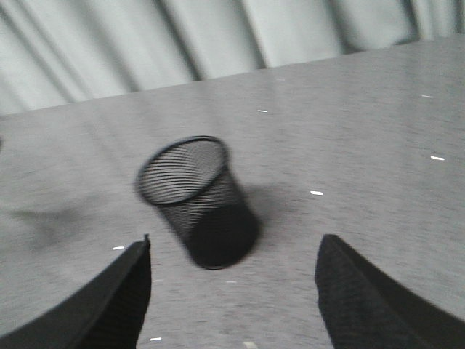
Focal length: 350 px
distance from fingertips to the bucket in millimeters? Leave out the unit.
168
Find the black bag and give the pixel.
black bag not found
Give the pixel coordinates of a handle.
no handle visible
